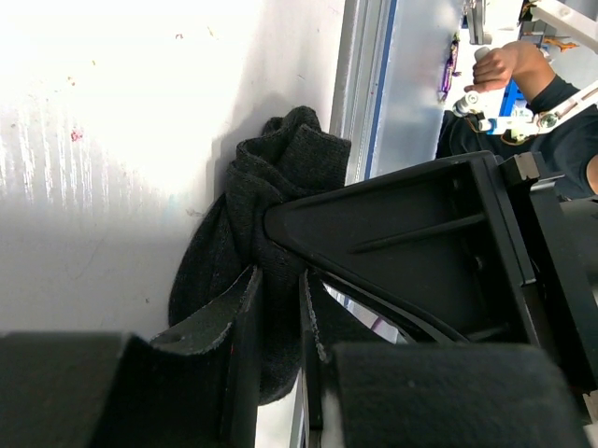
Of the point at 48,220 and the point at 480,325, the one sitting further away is the point at 480,325.
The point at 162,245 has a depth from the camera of 0.116m.
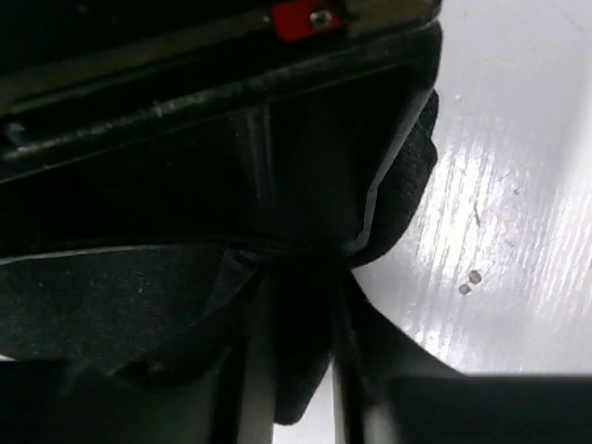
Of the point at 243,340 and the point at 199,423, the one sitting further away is the point at 243,340.
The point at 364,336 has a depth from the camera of 0.091m.
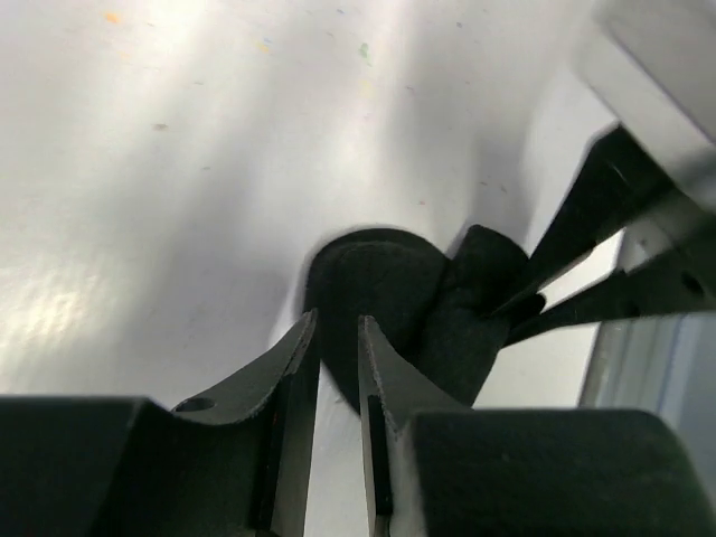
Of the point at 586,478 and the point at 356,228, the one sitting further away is the point at 356,228.
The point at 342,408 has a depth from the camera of 0.210m.
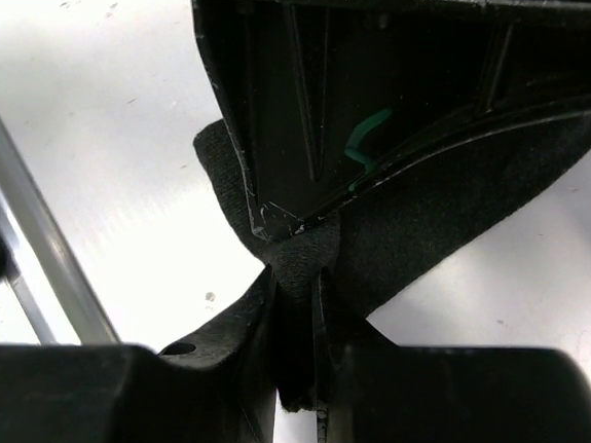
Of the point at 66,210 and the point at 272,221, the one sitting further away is the point at 66,210.
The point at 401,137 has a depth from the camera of 0.093m.
